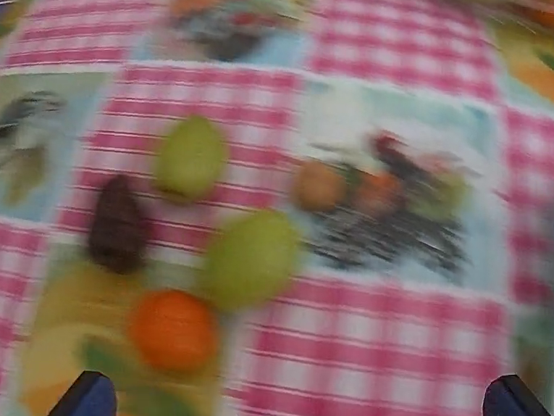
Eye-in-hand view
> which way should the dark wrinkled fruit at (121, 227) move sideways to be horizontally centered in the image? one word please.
Right.
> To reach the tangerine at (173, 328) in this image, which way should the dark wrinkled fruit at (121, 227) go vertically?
Down.
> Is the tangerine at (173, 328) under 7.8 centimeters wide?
Yep.
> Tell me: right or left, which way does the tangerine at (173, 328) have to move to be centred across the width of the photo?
Right.
